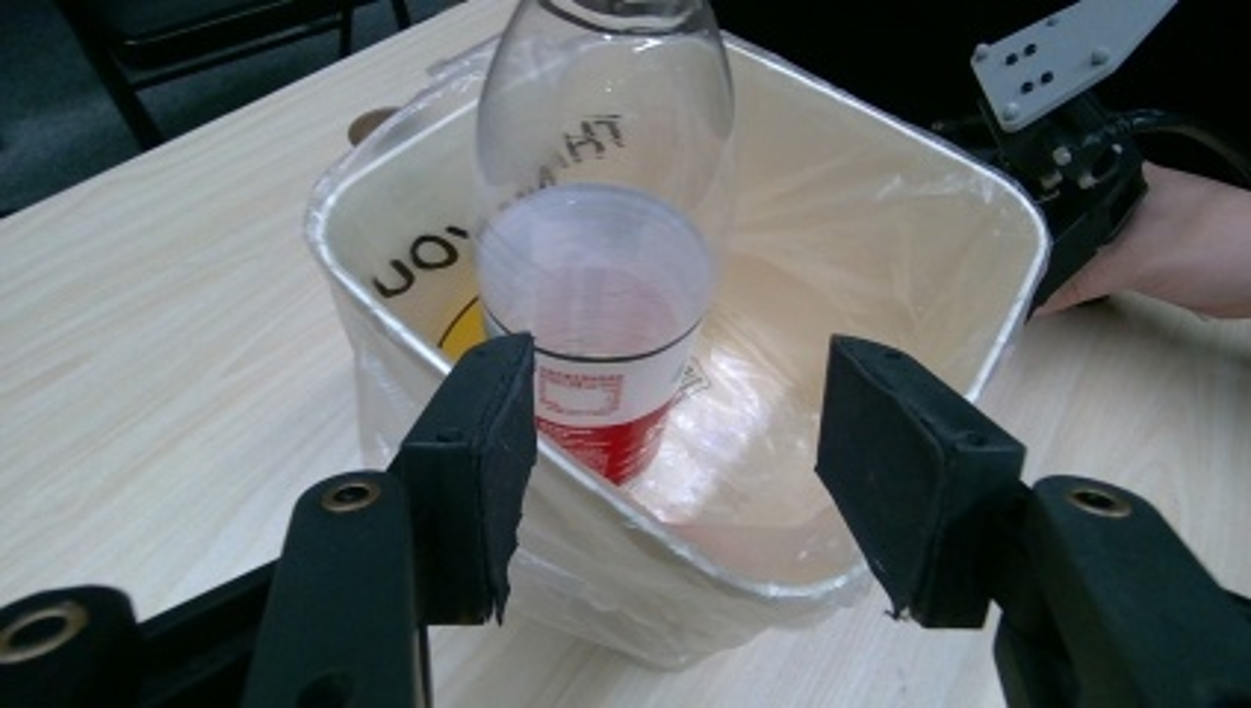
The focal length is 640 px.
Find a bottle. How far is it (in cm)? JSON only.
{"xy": [606, 107], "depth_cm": 11.6}
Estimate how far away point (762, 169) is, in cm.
23.9
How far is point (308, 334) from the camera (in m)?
0.31
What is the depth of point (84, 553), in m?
0.25
